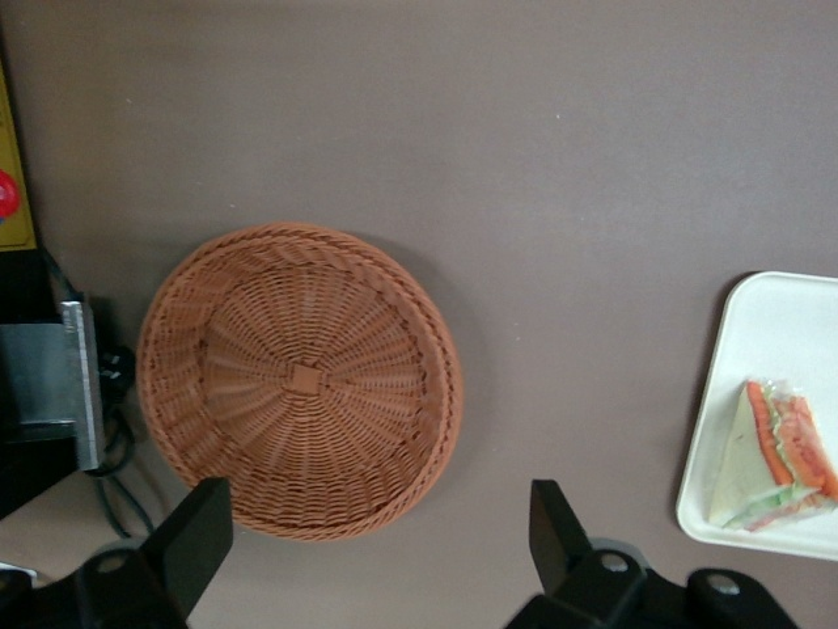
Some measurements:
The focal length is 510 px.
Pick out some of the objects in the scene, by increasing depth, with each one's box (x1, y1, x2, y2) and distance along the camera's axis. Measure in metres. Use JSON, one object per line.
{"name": "wrapped sandwich", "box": [708, 380, 838, 531], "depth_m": 0.391}
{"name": "white tray", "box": [677, 273, 838, 561], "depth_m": 0.450}
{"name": "round wicker basket", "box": [137, 223, 462, 540], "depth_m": 0.473}

